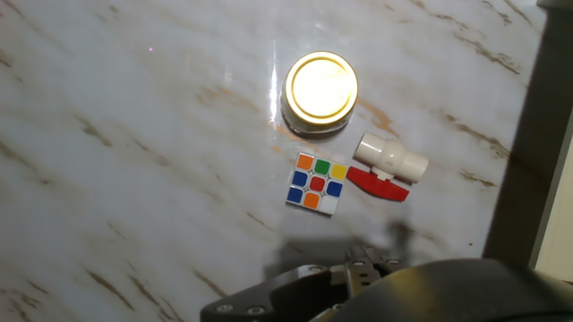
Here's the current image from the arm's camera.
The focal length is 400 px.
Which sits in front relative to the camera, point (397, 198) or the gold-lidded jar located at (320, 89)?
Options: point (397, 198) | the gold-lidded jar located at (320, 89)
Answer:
the gold-lidded jar located at (320, 89)
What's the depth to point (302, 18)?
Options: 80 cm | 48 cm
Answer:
48 cm
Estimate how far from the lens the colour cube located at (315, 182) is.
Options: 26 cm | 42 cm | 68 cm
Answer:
42 cm
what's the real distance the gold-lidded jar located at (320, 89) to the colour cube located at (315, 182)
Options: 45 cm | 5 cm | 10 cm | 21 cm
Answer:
10 cm
